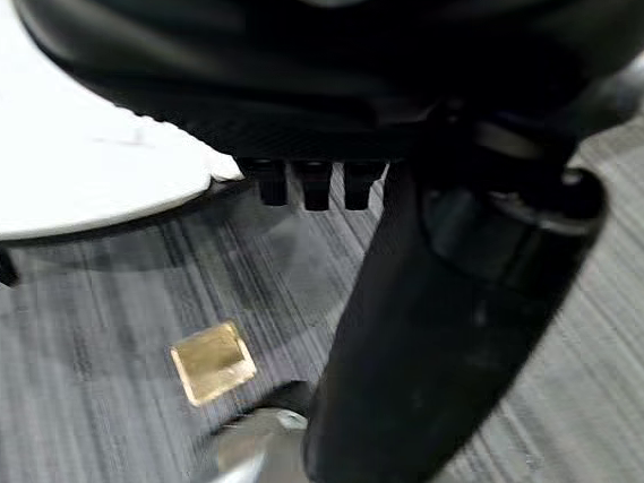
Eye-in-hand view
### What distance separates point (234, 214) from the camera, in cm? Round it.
83

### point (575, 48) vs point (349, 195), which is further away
point (349, 195)

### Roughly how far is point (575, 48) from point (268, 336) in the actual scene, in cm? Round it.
70

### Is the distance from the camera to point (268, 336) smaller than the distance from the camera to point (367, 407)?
No

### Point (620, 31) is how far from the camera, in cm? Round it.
4

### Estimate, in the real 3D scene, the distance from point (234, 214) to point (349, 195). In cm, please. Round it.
70

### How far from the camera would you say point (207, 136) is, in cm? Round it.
7

